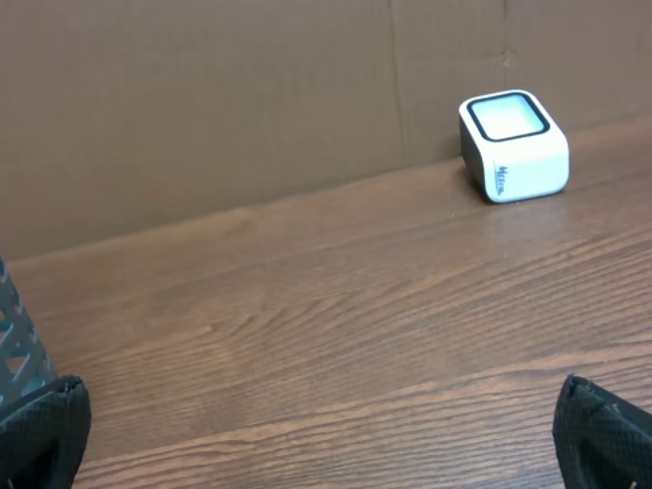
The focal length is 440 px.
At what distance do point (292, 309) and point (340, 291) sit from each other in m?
0.047

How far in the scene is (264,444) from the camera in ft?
0.928

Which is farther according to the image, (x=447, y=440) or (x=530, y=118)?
(x=530, y=118)

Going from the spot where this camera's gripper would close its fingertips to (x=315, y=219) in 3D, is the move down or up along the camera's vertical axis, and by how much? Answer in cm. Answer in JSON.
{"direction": "up", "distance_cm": 6.5}

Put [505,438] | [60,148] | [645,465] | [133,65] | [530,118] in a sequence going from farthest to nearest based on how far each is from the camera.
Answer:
[60,148] → [133,65] → [530,118] → [505,438] → [645,465]

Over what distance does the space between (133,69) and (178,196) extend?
171mm

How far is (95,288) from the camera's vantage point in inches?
19.78

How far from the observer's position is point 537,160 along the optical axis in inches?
18.38

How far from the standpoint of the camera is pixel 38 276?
0.560 metres

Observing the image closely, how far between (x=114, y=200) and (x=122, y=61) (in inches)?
7.39

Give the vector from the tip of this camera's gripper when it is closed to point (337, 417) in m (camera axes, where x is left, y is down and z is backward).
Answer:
(-0.011, 0.080, -0.196)

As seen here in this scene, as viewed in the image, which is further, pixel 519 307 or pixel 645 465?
pixel 519 307

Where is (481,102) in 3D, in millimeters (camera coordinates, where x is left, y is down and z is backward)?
(-185, -169, -528)

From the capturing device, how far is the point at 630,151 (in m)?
0.541

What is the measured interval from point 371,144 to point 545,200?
238mm

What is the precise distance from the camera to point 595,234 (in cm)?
41.1

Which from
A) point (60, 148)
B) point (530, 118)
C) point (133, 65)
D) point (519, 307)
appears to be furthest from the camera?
point (60, 148)

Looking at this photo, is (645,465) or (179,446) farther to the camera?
(179,446)

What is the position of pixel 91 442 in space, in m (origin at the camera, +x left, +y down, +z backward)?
(0.047, 0.040, -0.087)

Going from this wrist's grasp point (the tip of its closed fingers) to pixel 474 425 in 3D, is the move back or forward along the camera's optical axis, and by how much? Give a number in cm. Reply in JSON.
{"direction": "forward", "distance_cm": 17.3}

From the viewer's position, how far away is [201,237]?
56.6 cm

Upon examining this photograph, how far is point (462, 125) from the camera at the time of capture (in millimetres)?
528

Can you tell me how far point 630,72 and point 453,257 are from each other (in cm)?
42.5

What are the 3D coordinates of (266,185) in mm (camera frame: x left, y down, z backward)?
(84, -84, -627)

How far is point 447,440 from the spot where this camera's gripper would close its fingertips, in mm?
202

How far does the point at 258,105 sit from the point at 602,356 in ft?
1.532

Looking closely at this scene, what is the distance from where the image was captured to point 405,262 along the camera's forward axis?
0.428m
